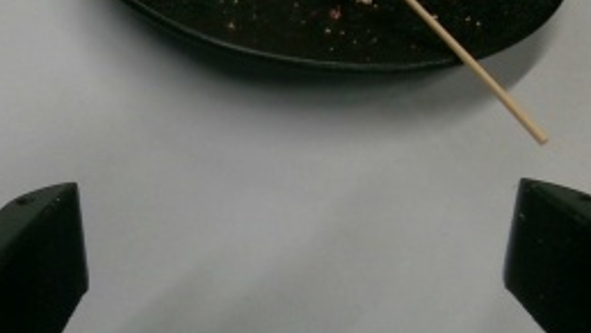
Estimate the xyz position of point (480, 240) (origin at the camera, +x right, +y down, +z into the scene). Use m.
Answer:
(0.055, 0.022, 0.154)

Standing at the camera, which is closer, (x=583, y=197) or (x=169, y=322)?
(x=583, y=197)

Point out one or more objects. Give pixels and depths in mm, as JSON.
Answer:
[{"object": "skewer", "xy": [455, 51], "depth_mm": 164}]

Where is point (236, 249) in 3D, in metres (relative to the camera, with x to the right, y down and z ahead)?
(-0.017, 0.024, 0.140)

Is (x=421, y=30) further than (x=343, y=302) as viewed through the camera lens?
Yes

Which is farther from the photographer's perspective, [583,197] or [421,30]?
[421,30]

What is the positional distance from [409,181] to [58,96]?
12.1 centimetres

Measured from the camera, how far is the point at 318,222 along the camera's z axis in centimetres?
15.0

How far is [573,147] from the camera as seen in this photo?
0.181m

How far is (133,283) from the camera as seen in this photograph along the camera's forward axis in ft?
0.426

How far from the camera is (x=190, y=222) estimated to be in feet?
0.471

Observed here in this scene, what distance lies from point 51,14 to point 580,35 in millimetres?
217

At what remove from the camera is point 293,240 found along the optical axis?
0.145 metres

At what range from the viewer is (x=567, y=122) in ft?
0.617

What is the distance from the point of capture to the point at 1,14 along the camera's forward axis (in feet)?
0.604

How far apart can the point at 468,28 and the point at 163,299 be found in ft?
0.456

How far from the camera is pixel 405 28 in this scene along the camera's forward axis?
0.185 m

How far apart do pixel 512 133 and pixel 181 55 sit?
0.122 metres
